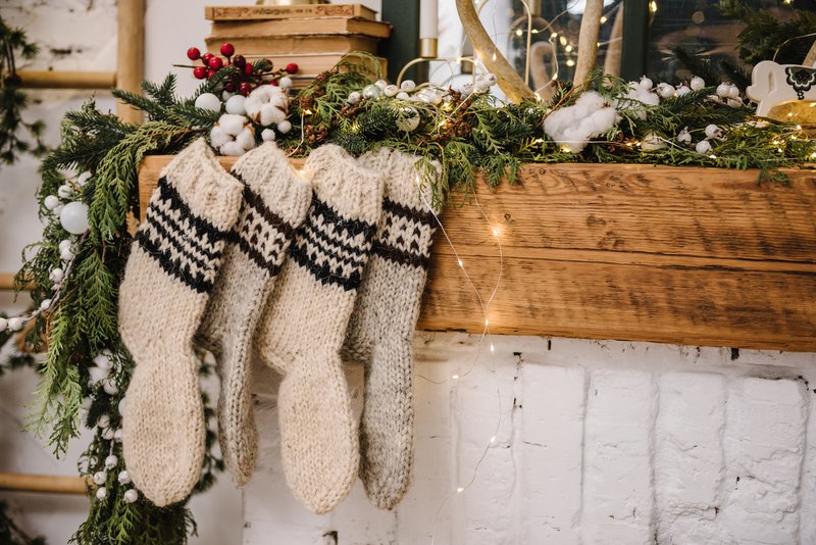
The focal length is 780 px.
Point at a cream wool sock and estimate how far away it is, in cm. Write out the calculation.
Location: (320, 329)
Edges: (308, 506), (336, 148)
Size in pixels = sqrt((336 - 308)^2 + (506 - 148)^2) = 359 px
Physical size ≈ 39.4 cm
Depth = focal length * physical size / size in pixels = 780 * 39.4 / 359 = 85.6 cm
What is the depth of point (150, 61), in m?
1.217
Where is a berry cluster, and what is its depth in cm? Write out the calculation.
Location: (241, 70)
Edges: (187, 57), (290, 79)
Size in pixels = sqrt((290 - 187)^2 + (79 - 57)^2) = 105 px
Physical size ≈ 12.9 cm
Depth = focal length * physical size / size in pixels = 780 * 12.9 / 105 = 95.8 cm
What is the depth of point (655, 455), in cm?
94.3
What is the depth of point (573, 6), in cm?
112.5
